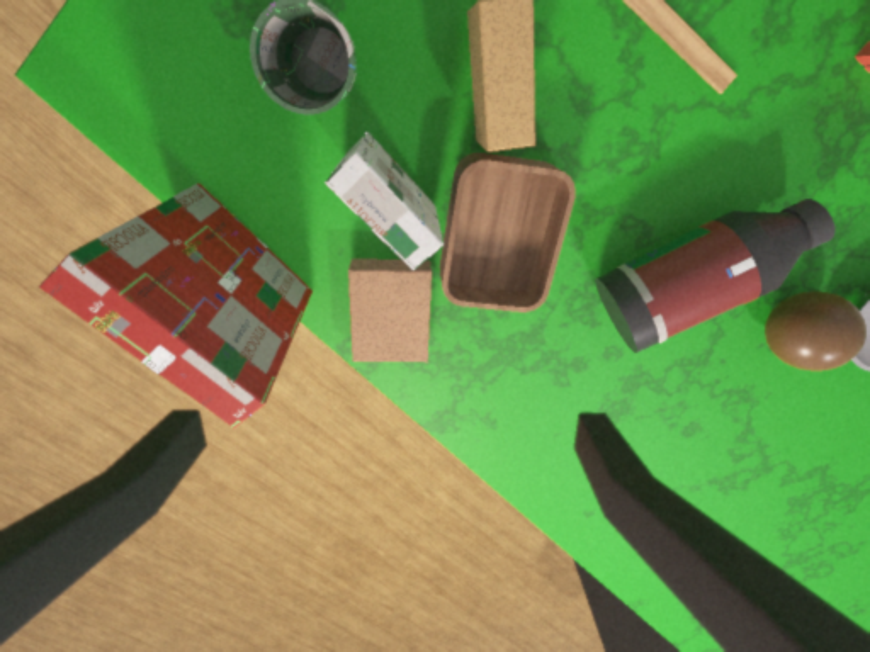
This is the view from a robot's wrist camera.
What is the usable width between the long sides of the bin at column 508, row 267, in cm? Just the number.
6.4
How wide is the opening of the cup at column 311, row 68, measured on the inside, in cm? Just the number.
4.1
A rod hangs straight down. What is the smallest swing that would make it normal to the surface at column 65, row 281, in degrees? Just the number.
0
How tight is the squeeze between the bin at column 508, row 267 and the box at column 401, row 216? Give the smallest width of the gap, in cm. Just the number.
0.9
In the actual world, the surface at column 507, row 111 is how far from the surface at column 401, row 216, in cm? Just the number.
7.7
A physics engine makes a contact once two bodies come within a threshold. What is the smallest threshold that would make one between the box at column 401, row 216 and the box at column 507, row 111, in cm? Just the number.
4.6
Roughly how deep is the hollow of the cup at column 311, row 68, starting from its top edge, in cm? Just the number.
5.1
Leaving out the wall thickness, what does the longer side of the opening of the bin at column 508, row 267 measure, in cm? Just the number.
8.6
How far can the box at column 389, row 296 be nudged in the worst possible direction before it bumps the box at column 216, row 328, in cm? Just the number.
2.7
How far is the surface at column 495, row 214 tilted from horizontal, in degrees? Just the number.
0
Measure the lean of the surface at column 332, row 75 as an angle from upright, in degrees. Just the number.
89
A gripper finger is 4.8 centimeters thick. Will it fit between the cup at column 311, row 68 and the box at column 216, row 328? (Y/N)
Y
